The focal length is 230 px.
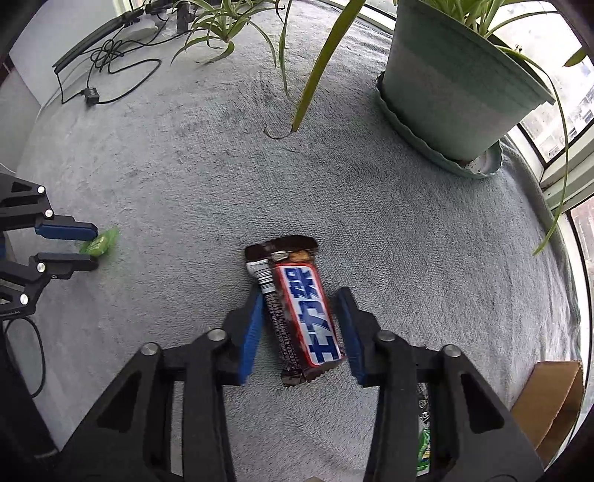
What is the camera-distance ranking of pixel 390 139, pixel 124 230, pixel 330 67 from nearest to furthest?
1. pixel 124 230
2. pixel 390 139
3. pixel 330 67

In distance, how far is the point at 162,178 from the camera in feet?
0.48

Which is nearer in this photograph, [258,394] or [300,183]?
[258,394]

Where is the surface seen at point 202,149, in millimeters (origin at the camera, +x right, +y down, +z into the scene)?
(-73, -65, 156)

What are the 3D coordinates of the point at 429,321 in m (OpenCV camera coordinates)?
(0.084, 0.056, 0.122)

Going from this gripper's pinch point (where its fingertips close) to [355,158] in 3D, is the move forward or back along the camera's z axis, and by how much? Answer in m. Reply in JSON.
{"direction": "forward", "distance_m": 0.028}

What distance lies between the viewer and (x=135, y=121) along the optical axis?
0.556 ft

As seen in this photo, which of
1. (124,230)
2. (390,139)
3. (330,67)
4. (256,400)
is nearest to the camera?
(256,400)

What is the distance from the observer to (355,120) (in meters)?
0.17

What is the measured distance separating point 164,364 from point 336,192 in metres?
0.14

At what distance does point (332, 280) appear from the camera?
12.8 centimetres

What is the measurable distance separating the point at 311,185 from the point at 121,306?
0.16 metres

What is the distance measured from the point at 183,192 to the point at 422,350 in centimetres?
16.5

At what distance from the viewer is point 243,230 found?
0.449 ft

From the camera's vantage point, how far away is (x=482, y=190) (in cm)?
15.7

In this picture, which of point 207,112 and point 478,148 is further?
point 207,112

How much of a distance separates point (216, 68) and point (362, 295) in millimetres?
266

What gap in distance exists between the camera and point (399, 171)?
156 mm

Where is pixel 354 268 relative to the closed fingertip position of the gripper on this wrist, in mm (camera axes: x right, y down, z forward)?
(32, -16, 3)

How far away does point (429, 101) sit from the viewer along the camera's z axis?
0.12 meters

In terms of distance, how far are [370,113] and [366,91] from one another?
0.04 meters

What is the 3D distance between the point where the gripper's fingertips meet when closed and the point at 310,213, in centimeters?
5.2

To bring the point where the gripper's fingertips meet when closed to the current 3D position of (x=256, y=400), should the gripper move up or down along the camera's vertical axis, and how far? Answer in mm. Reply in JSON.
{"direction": "down", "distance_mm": 59}

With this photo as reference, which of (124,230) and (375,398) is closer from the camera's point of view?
(375,398)

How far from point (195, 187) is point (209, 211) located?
0.91 inches

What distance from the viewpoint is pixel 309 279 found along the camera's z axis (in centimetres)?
11.1

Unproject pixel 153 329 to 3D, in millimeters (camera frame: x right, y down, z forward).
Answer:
(-91, 59, 114)
